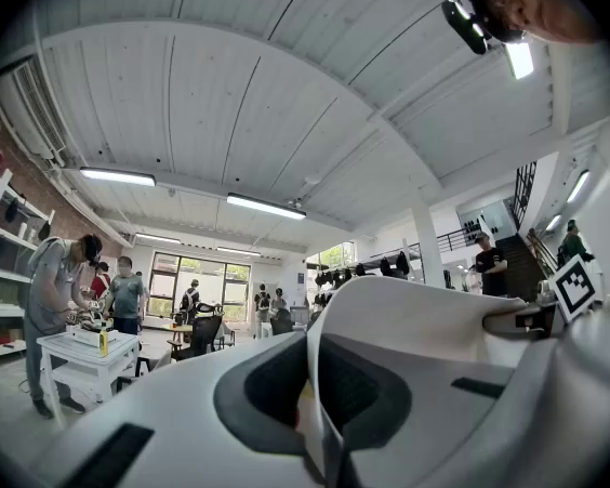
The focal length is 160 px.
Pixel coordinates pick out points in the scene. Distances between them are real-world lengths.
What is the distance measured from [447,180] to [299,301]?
5.30m

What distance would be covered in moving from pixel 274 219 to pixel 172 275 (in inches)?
155.71

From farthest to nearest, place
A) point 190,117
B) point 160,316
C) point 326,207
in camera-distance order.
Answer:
1. point 160,316
2. point 326,207
3. point 190,117

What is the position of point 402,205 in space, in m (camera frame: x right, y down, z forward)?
(1.634, -0.666, 2.475)

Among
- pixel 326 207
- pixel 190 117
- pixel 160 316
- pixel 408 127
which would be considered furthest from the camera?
pixel 160 316

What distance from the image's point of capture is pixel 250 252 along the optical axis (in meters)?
4.44

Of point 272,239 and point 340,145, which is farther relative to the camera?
point 272,239

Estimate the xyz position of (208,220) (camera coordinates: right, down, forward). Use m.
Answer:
(-2.091, -0.534, 3.213)

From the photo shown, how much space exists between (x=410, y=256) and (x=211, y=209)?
137.52 inches

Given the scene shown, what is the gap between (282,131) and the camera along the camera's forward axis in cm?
152.7

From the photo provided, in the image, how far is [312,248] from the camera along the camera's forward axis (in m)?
4.78

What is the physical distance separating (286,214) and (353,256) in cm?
597.5

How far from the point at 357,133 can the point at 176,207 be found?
3.27 m

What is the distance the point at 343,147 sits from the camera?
171.4cm

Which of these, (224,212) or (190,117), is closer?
(190,117)

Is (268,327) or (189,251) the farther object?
(189,251)

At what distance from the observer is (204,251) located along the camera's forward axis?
4.61 metres

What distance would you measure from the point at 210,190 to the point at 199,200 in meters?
0.69

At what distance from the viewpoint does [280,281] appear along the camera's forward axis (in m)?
5.40

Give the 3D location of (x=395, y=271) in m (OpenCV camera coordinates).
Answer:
(1.237, 0.361, 2.049)

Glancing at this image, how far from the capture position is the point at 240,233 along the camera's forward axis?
392.2 cm

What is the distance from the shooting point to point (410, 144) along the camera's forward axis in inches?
54.54

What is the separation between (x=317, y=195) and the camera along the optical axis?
8.468ft
